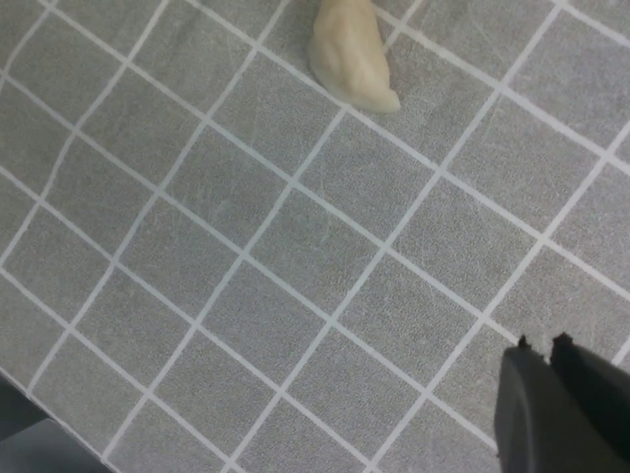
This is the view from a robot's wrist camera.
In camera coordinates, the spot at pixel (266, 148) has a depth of 261 millimeters.
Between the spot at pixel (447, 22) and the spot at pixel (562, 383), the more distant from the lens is the spot at pixel (447, 22).
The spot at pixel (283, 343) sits 256 millimeters from the camera.
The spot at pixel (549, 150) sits 240 millimeters from the camera.
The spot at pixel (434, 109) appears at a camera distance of 249 millimeters.
